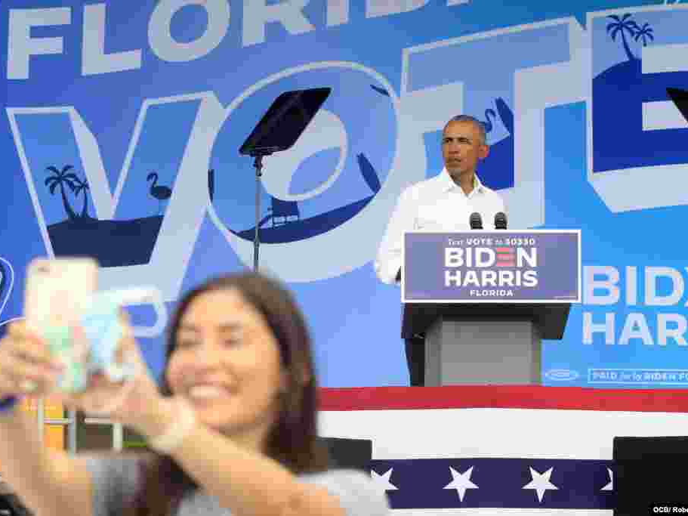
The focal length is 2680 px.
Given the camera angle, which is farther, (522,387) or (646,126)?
(646,126)

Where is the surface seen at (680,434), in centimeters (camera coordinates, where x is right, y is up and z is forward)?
(108, -57, 860)

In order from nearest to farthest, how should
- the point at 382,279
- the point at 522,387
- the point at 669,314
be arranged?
the point at 522,387 → the point at 382,279 → the point at 669,314

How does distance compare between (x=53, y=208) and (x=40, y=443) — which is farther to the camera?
(x=53, y=208)

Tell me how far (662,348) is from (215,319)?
13.8m

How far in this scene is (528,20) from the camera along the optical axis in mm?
17158

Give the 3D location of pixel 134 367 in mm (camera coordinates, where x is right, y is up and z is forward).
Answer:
(-176, -92, 2248)

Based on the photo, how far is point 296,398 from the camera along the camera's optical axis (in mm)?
2764

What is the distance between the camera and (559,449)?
28.1ft

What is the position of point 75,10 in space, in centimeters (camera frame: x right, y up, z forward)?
(-175, 161, 1743)

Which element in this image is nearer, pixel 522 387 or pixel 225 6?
pixel 522 387

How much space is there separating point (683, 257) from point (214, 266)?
9.55 ft

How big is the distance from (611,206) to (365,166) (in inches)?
61.1

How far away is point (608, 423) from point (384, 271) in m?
1.83

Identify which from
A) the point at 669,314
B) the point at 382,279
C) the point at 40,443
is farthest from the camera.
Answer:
the point at 669,314

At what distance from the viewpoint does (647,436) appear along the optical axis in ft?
28.0

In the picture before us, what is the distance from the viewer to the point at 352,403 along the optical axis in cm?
879

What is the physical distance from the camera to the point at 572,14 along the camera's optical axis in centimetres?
1714

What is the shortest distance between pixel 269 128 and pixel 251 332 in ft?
45.9

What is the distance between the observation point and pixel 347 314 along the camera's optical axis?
54.3 ft

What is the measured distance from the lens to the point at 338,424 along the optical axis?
8797 mm

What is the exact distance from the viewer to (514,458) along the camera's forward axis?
8548 millimetres

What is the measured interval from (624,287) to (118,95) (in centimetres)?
350
